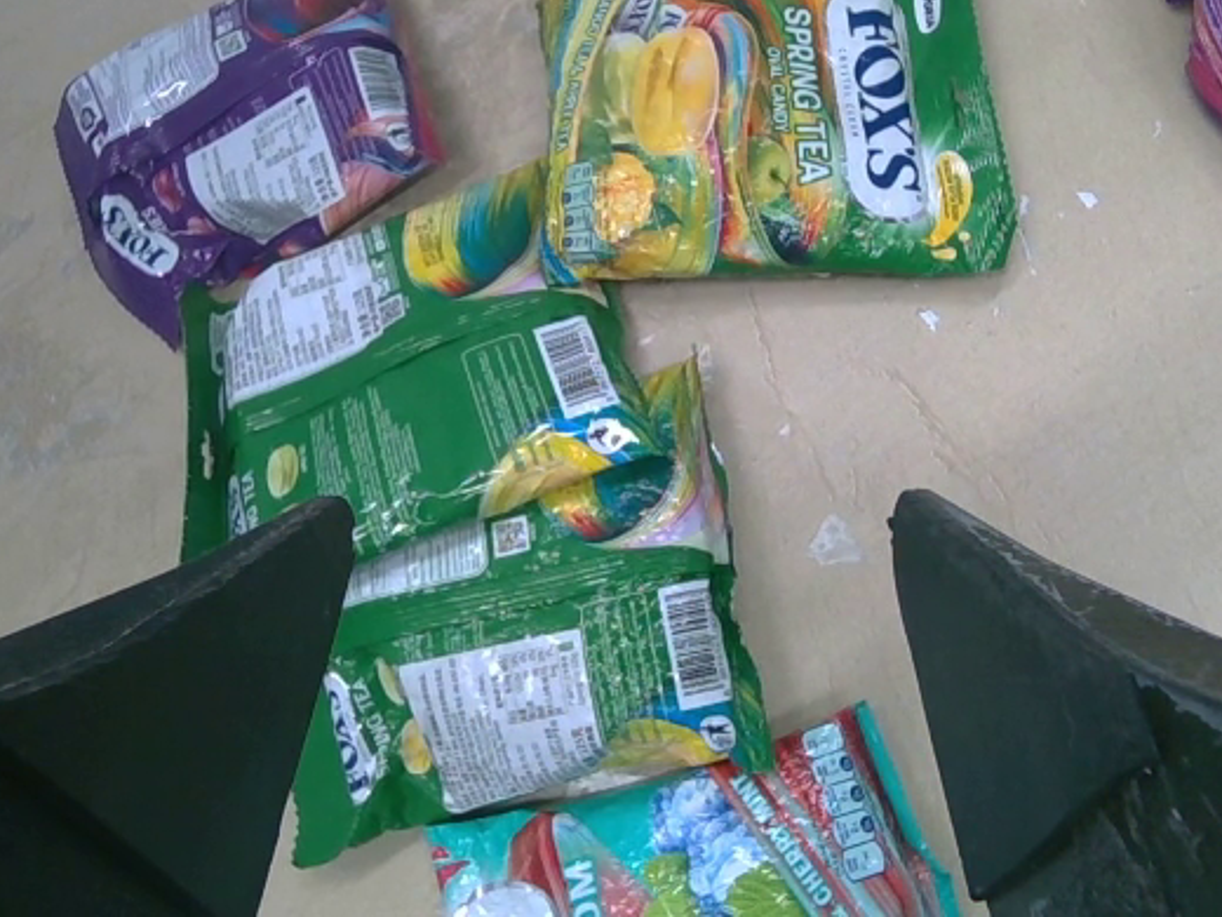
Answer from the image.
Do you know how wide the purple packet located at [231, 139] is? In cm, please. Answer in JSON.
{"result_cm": 15.0}
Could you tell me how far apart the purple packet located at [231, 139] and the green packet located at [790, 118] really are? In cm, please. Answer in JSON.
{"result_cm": 21.5}
